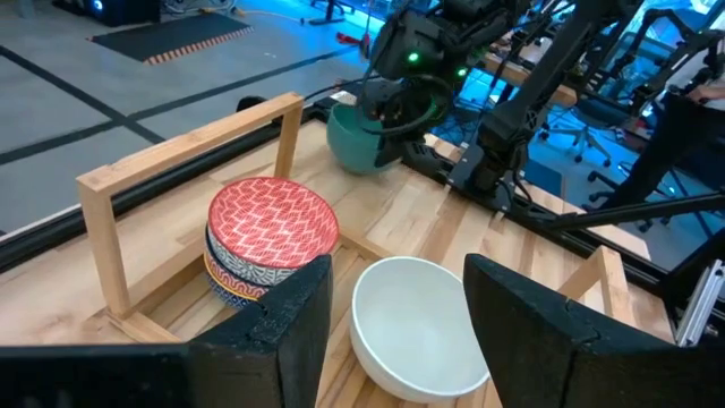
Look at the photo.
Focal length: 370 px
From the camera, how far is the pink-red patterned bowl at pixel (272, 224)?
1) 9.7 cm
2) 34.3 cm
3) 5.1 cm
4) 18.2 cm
2

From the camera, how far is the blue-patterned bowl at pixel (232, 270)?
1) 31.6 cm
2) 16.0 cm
1

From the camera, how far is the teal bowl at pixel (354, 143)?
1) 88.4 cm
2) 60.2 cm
2

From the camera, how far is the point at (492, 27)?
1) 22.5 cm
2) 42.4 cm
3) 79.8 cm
2

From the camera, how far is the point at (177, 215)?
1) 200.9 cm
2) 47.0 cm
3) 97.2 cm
2

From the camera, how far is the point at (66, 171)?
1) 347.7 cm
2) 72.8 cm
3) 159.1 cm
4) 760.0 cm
3

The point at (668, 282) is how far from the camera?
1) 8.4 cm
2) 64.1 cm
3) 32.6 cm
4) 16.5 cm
2

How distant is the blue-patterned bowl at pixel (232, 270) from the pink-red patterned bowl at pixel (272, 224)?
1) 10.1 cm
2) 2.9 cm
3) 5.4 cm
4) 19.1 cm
3

